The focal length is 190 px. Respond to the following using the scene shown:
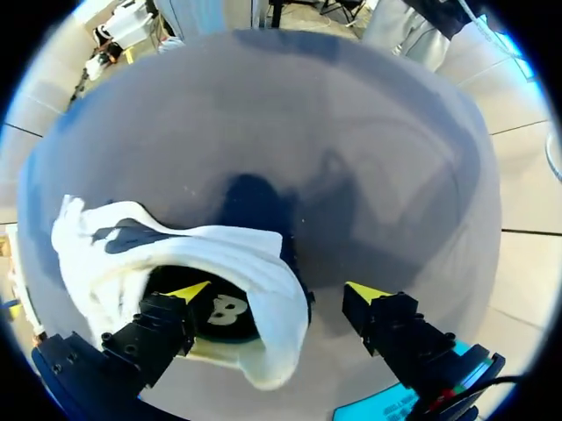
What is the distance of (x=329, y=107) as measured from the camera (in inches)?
6.96

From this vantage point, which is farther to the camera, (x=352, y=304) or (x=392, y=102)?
(x=392, y=102)

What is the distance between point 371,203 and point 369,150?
6.0 cm

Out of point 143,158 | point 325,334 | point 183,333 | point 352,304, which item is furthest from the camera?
point 325,334

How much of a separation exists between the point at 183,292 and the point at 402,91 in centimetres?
34.6

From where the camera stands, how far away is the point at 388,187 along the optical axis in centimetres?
18.5

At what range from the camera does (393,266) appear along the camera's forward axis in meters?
0.19

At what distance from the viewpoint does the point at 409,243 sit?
189 millimetres

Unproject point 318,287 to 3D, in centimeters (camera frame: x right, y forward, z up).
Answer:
(4.0, 17.8, -7.5)

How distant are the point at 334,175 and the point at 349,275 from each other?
0.350ft

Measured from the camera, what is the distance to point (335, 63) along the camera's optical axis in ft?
0.58

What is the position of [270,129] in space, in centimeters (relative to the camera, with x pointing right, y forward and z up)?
(-0.8, 17.1, 8.5)

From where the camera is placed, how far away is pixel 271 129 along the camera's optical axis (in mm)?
171

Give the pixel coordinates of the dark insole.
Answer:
(223,312)

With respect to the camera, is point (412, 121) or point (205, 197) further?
point (412, 121)

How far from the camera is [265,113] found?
17.0cm

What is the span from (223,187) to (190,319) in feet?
0.41

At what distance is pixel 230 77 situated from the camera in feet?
0.54
